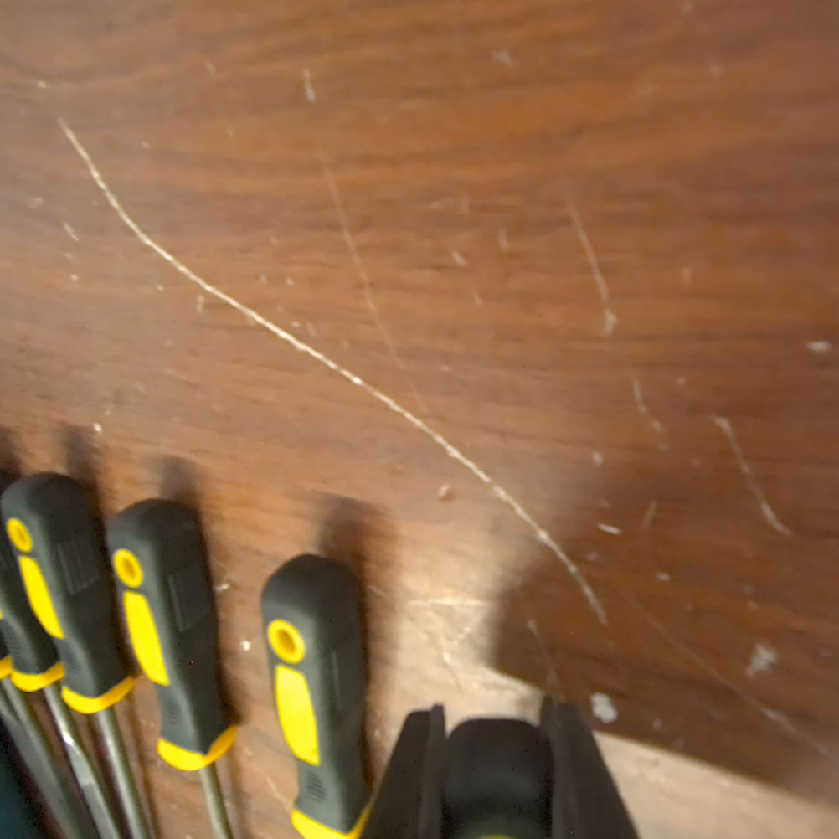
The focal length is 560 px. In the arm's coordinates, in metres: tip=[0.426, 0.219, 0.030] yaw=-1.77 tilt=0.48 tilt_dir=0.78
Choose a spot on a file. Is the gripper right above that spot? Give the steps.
File: pixel (496, 793)
Going straight down, the gripper lands at: (516, 702)
Error right in the image ≈ 0.007 m (measured in the arm's xy plane; from this camera angle, the point appears left of the landing spot)
Error up in the image ≈ 0.011 m (measured in the arm's xy plane; from this camera angle, the point appears below the landing spot)
Image right, in the arm's axes = (cos(yaw), sin(yaw)) = (cos(-1.77), sin(-1.77)) = (-0.198, -0.980)
Image up, in the arm's axes = (-sin(yaw), cos(yaw)) = (0.980, -0.198)
Move = error right * image right + error up * image up = 0.007 * (-0.198, -0.980) + 0.011 * (0.980, -0.198) = (0.009, -0.009) m
Goal = tip + move = (0.426, 0.219) + (0.009, -0.009) = (0.435, 0.210) m
Distance to move = sqrt(0.009^2 + (-0.009)^2) = 0.013 m
Lined up (within 0.02 m)? 0.013 < 0.02, so yes
